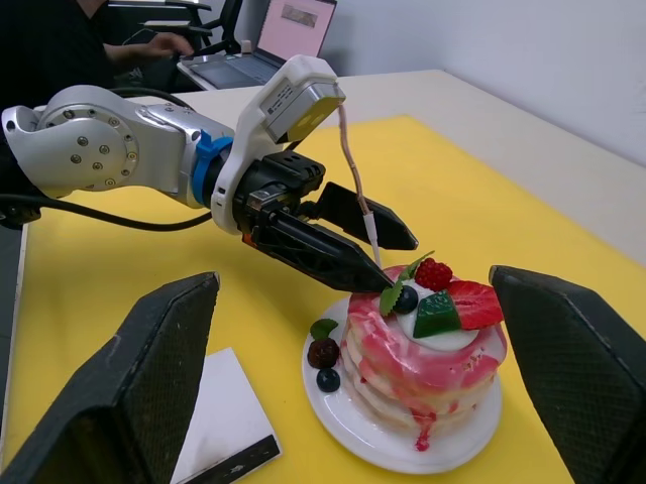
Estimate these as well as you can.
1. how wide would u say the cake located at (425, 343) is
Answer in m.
0.084 meters
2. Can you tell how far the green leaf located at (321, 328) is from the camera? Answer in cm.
26.0 centimeters
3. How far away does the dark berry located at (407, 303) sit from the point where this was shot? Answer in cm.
20.2 centimeters
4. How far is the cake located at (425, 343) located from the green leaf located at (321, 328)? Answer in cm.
8.6 centimeters
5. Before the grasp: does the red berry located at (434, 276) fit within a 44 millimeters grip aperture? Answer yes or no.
Yes
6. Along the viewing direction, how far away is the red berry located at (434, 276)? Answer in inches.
8.2 inches
